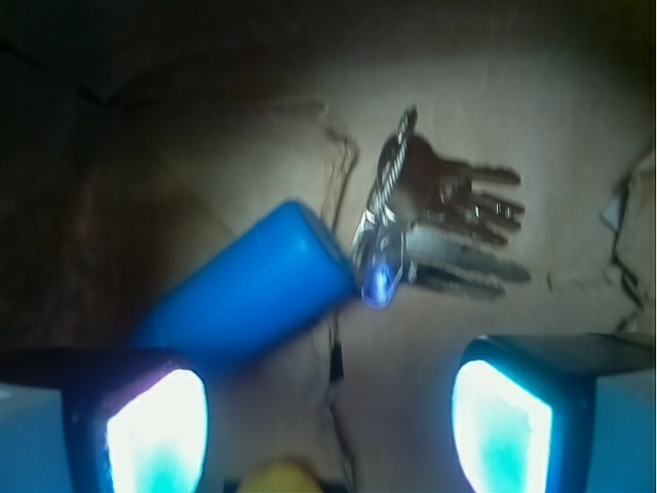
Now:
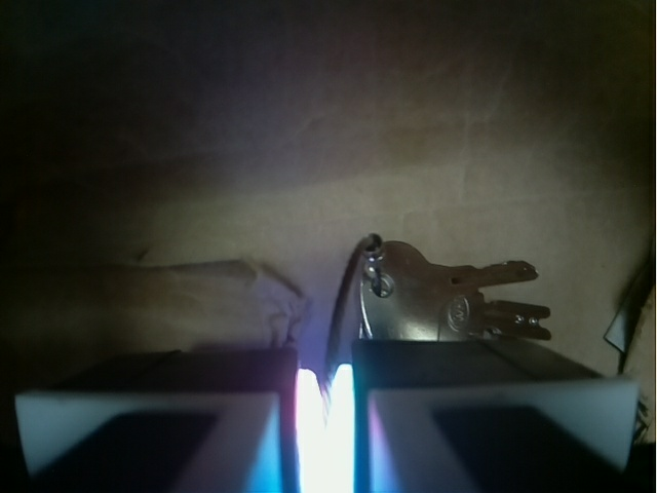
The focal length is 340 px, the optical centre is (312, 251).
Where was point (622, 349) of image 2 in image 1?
[616, 229]
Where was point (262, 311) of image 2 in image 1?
[326, 152]
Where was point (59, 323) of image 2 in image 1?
[194, 148]
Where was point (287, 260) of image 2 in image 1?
[348, 118]
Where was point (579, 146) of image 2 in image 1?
[588, 56]
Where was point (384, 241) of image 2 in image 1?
[419, 112]
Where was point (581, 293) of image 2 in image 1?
[580, 173]
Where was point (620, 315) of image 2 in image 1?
[616, 199]
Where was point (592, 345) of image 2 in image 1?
[586, 218]
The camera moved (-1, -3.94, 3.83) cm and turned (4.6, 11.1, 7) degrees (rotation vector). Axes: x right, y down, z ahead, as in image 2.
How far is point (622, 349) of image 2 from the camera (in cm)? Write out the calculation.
In image 1: (616, 229)
Lens distortion: too large to triangulate
Depth by eye ≈ 9.2 cm
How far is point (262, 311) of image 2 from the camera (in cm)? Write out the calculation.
In image 1: (326, 152)
Lens distortion: small
With the camera's turn undone = (326, 152) rotated by (-4.6, -11.1, -7) degrees = (250, 183)
Shift in y = 183 − 311 = -128 px
Pixels from centre = 183 − 251 = -68 px
Depth = (focal length × move down − pixels from centre × move ahead) / shift = (340 × (-3.94) − (-68) × 3.83) / (-128) = (-1339.6 − (-260.44)) / (-128) = -1079.16 / (-128) = 8.4 cm
